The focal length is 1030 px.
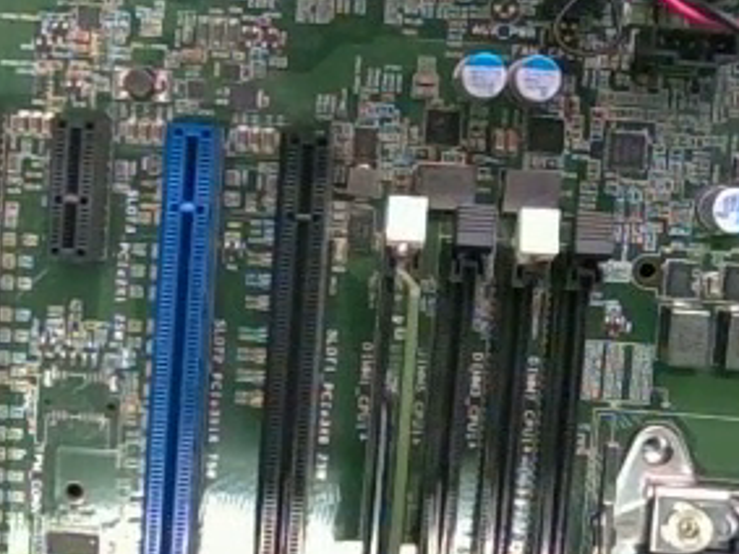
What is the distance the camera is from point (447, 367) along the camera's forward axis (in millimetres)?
190

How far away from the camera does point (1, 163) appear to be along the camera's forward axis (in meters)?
0.186

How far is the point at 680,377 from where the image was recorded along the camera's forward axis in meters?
0.191

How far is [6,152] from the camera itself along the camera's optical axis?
18.7cm

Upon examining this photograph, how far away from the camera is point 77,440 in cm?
19.2

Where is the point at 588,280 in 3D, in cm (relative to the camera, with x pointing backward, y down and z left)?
(-18.0, 0.0, -3.8)

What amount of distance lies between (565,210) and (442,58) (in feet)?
0.116

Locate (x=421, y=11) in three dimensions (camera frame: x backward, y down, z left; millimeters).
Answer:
(-185, -48, -9)

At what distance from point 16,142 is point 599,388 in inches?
4.58

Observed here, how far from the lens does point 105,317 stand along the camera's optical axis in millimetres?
190

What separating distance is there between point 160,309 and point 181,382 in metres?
0.014

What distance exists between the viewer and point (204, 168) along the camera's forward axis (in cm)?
18.1

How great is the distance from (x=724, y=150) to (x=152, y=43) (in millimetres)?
106

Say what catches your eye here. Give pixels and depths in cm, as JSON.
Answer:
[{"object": "white latch", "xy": [406, 220], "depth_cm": 17.1}, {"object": "ram", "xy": [395, 450], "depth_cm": 19.1}]

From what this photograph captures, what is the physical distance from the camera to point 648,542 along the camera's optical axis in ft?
0.624
